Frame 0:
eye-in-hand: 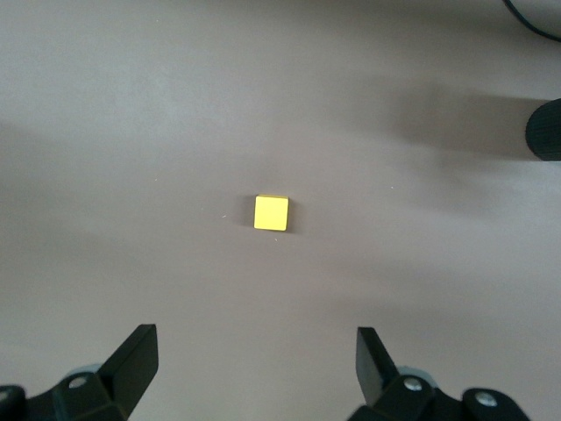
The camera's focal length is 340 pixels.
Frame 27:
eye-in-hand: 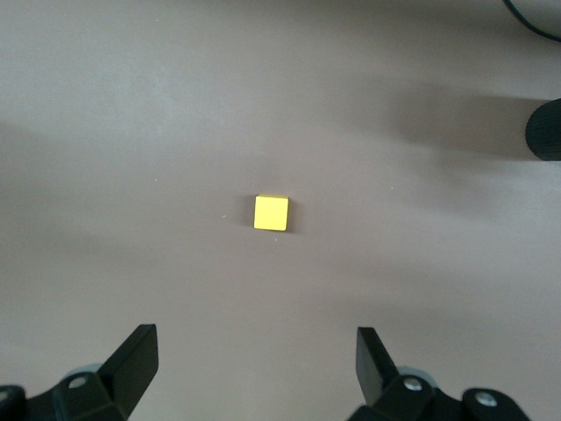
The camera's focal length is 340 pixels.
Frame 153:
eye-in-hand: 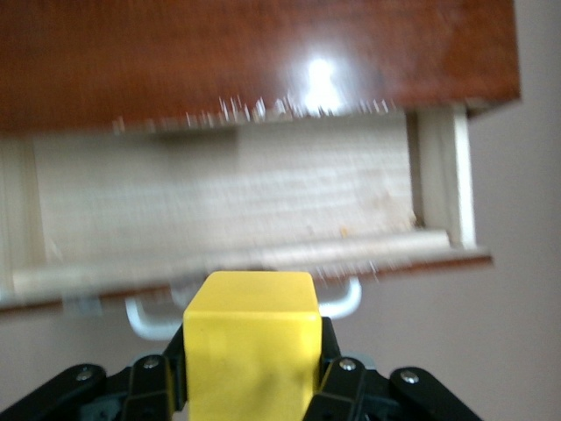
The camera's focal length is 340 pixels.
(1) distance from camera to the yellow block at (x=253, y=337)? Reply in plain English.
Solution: In camera coordinates, the yellow block at (x=253, y=337) has a depth of 0.121 m.
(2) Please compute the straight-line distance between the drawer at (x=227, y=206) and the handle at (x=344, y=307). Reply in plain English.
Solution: distance from the drawer at (x=227, y=206) to the handle at (x=344, y=307) is roughly 0.117 m
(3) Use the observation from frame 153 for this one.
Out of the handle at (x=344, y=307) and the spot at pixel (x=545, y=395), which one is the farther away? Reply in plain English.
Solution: Between the handle at (x=344, y=307) and the spot at pixel (x=545, y=395), the more distant from the lens is the spot at pixel (x=545, y=395).
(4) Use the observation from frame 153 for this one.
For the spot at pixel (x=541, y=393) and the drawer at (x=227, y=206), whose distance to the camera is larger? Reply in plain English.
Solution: Of the pair the spot at pixel (x=541, y=393) and the drawer at (x=227, y=206), the one farther out is the spot at pixel (x=541, y=393).
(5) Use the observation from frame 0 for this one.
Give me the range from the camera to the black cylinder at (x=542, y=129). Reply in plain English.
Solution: The z-distance from the camera to the black cylinder at (x=542, y=129) is 0.499 m.
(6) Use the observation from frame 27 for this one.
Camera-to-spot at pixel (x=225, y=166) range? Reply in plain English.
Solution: The distance from the camera to the spot at pixel (x=225, y=166) is 0.564 m.
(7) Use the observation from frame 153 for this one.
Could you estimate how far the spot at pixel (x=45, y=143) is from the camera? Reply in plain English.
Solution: In camera coordinates, the spot at pixel (x=45, y=143) has a depth of 0.253 m.
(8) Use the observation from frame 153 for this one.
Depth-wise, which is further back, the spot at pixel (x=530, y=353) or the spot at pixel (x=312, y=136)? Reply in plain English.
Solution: Between the spot at pixel (x=530, y=353) and the spot at pixel (x=312, y=136), the one lying at greater depth is the spot at pixel (x=530, y=353).
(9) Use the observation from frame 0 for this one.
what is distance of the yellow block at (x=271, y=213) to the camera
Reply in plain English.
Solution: The yellow block at (x=271, y=213) appears at a camera distance of 0.525 m.
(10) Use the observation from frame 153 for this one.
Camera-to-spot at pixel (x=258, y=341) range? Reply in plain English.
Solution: The distance between the lens and the spot at pixel (x=258, y=341) is 0.121 m.
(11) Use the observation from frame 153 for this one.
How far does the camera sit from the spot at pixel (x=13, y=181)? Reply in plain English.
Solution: The depth at the spot at pixel (x=13, y=181) is 0.229 m.
